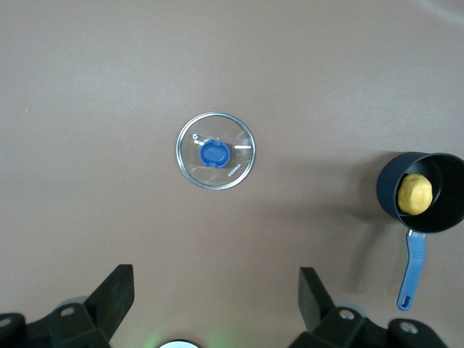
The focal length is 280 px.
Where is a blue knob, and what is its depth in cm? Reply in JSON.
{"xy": [214, 152], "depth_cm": 56.6}
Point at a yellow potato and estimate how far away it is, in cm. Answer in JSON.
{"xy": [415, 192], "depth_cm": 57.5}
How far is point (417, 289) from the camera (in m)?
0.69
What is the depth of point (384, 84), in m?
0.61
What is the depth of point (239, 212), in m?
0.65
